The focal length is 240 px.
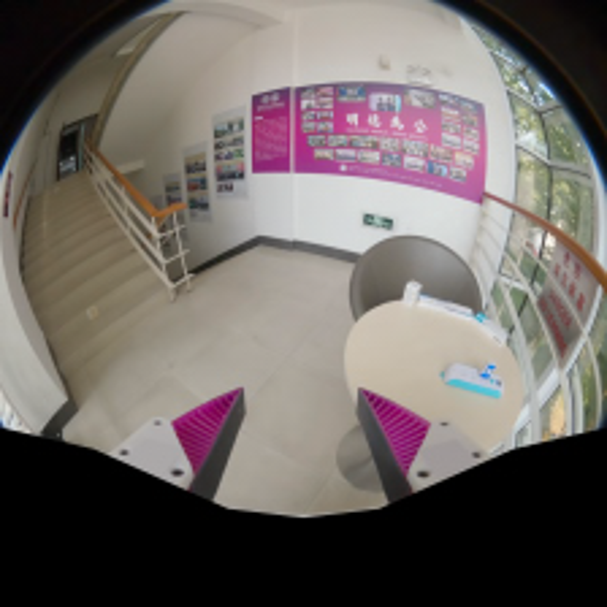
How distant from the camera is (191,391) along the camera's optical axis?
1351mm

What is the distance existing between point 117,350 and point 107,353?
14.1 centimetres

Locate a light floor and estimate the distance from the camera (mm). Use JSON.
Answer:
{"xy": [272, 326], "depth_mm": 1917}

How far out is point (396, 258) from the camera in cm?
133.5

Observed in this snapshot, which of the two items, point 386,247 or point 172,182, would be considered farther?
point 172,182

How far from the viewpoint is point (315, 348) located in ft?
5.632

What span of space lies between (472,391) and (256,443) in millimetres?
1099

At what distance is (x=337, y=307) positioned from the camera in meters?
2.128

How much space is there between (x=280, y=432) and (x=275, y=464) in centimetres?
20.4

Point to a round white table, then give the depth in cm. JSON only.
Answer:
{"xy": [421, 361], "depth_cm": 56.9}

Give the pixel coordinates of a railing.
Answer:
[136, 212]

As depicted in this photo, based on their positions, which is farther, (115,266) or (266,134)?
(266,134)

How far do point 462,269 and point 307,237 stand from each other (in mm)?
2128

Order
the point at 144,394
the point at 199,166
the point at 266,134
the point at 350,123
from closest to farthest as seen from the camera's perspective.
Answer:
the point at 144,394
the point at 350,123
the point at 266,134
the point at 199,166

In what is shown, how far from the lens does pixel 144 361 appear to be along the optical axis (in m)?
1.516

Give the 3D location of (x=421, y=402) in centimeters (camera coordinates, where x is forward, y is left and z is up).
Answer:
(46.6, -27.2, -23.1)

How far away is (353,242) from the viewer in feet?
8.891

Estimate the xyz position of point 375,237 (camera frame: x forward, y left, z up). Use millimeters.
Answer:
(2543, -811, 744)

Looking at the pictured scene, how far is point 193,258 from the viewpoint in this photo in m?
4.412

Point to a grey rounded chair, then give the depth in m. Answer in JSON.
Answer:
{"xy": [413, 272], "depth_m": 1.323}

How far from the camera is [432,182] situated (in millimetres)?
1899
